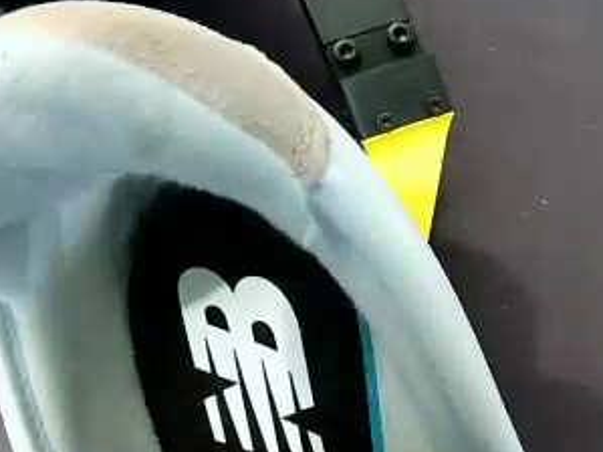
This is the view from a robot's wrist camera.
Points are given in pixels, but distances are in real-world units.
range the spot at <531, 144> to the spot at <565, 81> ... 0.034 metres
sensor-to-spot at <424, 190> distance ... 0.087 metres
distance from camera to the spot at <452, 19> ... 0.144 metres
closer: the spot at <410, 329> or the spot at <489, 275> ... the spot at <410, 329>
